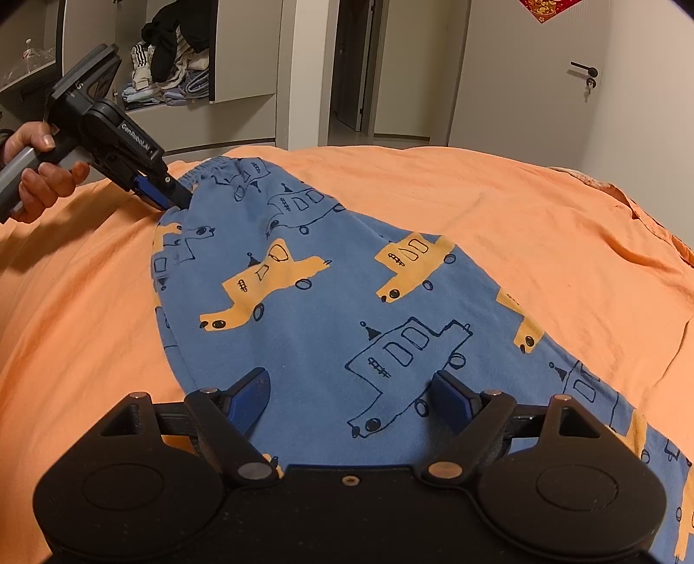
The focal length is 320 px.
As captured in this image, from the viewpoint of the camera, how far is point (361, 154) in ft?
1.44

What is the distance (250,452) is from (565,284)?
280 millimetres

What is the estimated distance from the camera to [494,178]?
425 mm

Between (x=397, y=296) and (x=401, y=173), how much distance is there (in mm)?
247

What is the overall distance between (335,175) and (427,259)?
19.8 centimetres

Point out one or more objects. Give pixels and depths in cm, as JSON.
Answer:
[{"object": "wardrobe", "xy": [243, 57], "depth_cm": 110.7}, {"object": "pants", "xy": [330, 304], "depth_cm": 19.2}]

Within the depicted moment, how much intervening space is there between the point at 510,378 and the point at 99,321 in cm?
26.2

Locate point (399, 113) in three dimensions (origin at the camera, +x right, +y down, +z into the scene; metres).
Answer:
(0.470, -1.955, 2.954)

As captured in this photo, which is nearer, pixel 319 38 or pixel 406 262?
pixel 406 262

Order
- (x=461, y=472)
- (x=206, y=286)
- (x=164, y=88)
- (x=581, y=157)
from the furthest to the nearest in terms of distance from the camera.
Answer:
(x=581, y=157) > (x=164, y=88) > (x=206, y=286) > (x=461, y=472)

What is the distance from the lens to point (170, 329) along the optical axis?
0.17 meters

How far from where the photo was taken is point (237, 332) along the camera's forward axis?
17.4cm

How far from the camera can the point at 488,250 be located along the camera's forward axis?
0.27 metres

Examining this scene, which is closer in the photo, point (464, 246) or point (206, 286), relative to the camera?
point (206, 286)

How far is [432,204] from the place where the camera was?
1.068ft

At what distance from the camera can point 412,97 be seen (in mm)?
2831

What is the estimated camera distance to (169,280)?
19.9cm

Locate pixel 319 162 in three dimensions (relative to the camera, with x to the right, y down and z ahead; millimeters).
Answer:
(-47, -183, 400)
